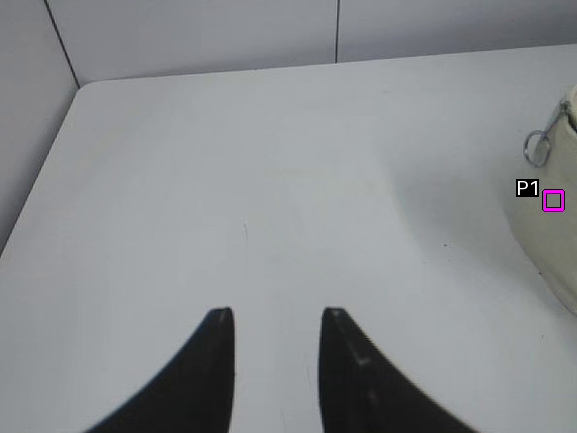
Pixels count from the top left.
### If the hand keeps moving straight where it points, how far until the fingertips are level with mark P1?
approximately 0.26 metres

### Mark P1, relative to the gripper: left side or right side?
right

